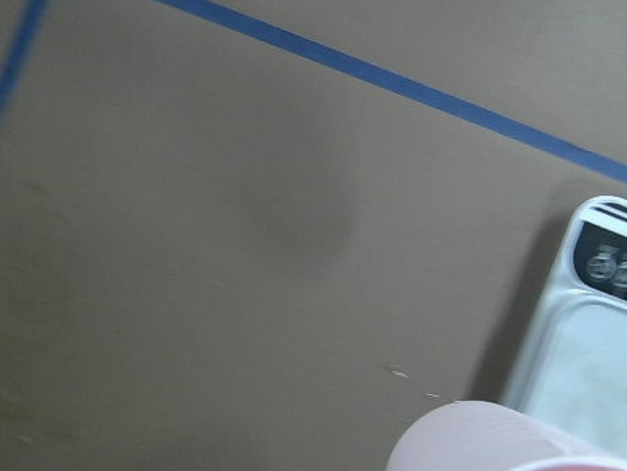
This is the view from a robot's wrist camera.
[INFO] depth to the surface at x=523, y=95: 34.9 cm.
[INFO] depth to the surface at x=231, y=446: 34.4 cm.
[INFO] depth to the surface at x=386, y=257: 34.6 cm.
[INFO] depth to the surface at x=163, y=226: 34.1 cm.
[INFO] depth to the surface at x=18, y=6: 33.6 cm.
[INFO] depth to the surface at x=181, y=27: 34.0 cm.
